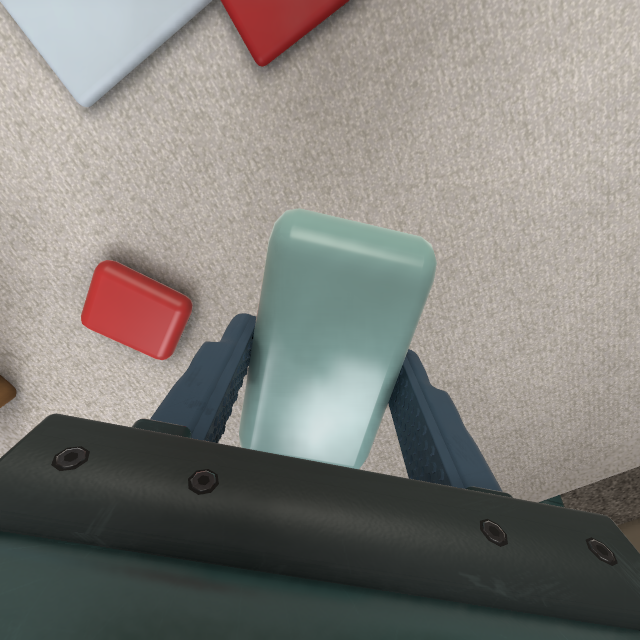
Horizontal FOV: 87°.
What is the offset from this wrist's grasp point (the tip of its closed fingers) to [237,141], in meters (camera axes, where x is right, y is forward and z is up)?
(-0.068, 0.119, 0.158)

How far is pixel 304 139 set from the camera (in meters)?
0.27

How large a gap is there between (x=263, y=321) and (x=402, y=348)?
5.1 cm

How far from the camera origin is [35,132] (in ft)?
0.89

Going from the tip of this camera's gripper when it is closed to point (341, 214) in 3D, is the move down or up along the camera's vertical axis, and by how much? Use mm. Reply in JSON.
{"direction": "up", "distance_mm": 106}

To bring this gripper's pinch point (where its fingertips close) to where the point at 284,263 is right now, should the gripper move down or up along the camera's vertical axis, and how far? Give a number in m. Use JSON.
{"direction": "up", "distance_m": 0.032}

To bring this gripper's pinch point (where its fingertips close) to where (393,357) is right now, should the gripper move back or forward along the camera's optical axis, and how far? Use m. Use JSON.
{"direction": "back", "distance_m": 0.029}

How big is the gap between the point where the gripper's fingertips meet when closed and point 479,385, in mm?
277

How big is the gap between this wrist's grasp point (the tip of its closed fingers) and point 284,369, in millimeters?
31

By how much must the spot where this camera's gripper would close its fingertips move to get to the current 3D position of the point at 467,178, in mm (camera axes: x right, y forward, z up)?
(121, 129, 132)

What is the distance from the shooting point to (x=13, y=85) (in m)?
0.26

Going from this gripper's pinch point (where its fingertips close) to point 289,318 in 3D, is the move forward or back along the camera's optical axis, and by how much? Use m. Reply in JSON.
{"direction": "back", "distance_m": 0.035}

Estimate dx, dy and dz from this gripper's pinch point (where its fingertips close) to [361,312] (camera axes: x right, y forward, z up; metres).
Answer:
(0.013, -0.036, 0.016)

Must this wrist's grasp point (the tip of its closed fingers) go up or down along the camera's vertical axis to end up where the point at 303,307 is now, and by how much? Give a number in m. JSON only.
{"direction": "up", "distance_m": 0.018}

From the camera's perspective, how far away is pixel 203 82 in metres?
0.26

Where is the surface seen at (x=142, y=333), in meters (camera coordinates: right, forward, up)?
(-0.167, 0.316, -0.013)

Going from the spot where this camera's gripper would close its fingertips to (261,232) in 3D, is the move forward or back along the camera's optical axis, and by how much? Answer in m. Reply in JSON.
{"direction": "forward", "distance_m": 0.148}

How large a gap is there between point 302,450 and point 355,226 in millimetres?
93

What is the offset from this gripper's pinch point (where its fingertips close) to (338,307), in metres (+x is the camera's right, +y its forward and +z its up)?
(0.005, -0.037, 0.018)
